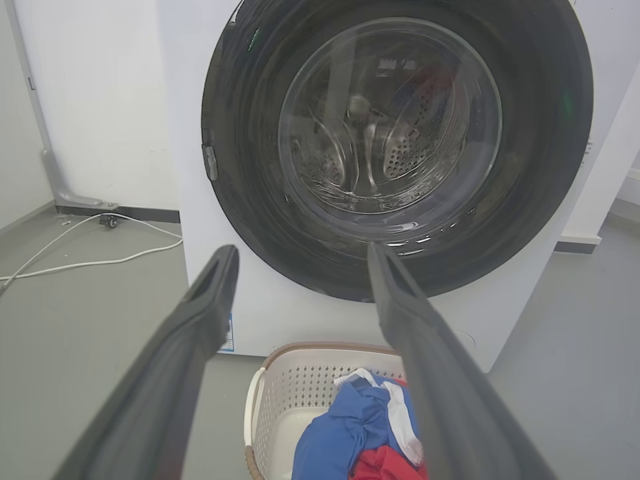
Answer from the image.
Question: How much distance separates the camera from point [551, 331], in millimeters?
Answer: about 846 mm

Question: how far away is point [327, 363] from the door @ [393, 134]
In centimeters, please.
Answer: about 40.0 cm

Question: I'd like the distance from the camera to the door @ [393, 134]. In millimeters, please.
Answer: about 482 mm

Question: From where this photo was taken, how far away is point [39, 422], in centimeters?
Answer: about 55.2 cm

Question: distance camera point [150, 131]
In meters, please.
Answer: about 1.015 m

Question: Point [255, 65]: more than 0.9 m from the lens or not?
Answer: nope

